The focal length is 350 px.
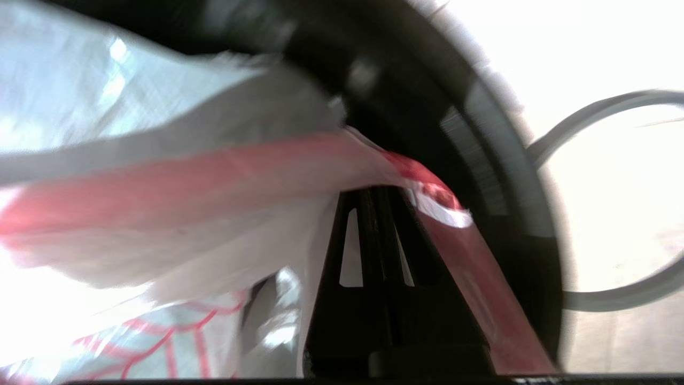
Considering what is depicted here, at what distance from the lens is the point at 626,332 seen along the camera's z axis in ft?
1.46

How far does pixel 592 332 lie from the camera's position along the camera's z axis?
44.6cm

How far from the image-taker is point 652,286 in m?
0.39

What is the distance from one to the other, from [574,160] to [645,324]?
10.95 inches

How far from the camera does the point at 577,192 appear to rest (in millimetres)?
352

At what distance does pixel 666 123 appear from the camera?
1.065 ft

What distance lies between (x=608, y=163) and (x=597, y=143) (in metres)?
0.03

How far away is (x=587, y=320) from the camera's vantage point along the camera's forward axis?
1.435 feet

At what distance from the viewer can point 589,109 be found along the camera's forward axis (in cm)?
31.5

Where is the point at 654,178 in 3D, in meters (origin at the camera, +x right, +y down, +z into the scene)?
(0.319, -0.014, 0.347)

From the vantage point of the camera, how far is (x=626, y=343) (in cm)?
45.1

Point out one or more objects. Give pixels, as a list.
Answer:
- bin [481,138]

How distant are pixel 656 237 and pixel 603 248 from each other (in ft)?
0.19

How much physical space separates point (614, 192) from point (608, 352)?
25.3cm

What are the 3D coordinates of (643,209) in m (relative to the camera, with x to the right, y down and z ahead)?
(0.320, 0.019, 0.361)
